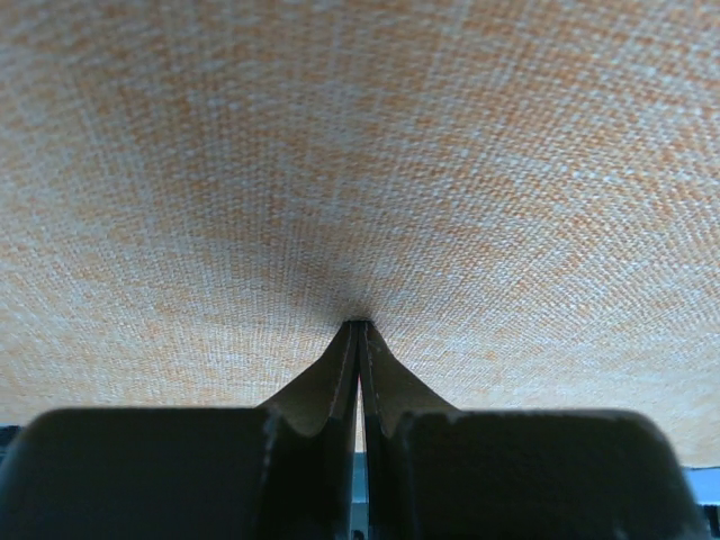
> Does the gap between the lens and point [551, 386] exceed 8 cm?
Yes.
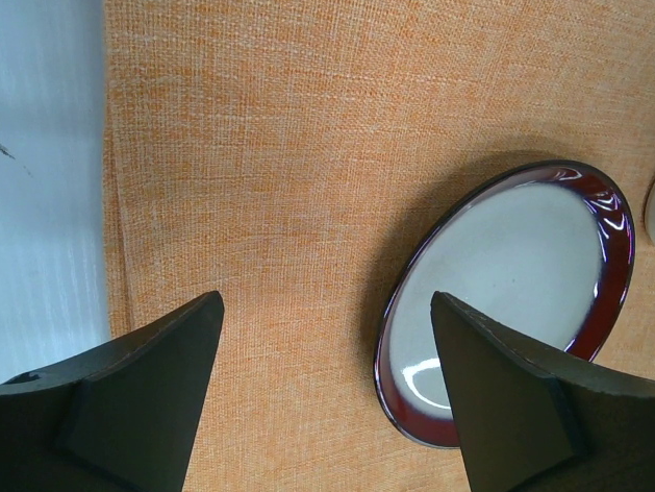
> Does the gap between the lens and point [182, 125] exceed 9 cm?
Yes.
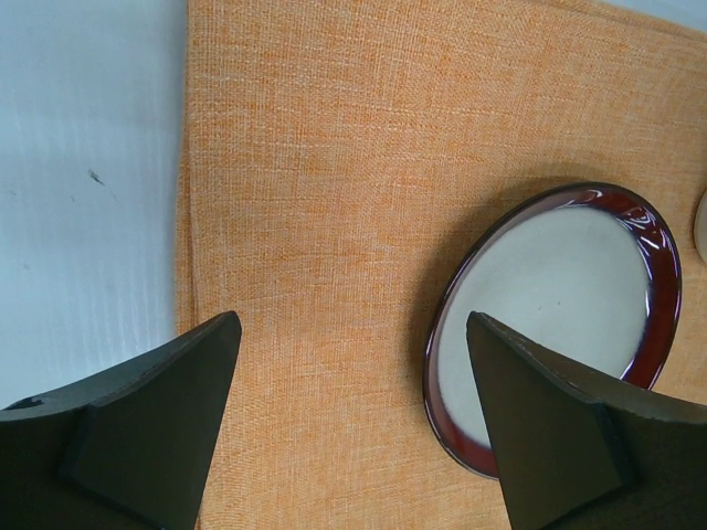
> Does the gap between the lens and point [357, 75] exceed 8.2 cm?
Yes.
